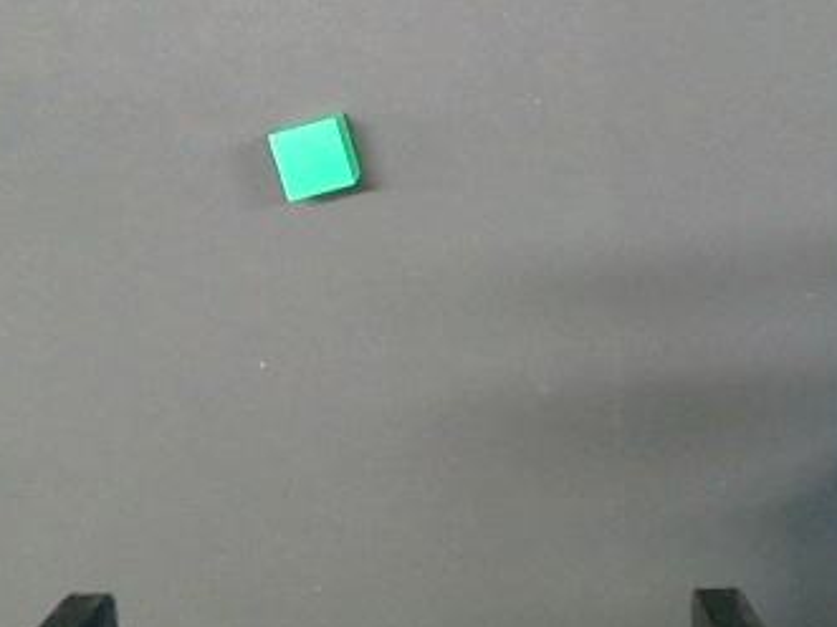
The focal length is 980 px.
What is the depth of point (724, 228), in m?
0.538
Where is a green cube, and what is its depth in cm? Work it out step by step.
Pixel: (314, 155)
Endpoints: (280, 169), (353, 148)
Apparent size = sqrt((353 - 280)^2 + (169 - 148)^2) = 76 px
Actual size ≈ 3.9 cm
Depth = focal length * actual size / apparent size = 980 * 3.9 / 76 = 50.3 cm
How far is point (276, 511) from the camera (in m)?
0.580
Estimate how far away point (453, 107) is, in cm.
52.0
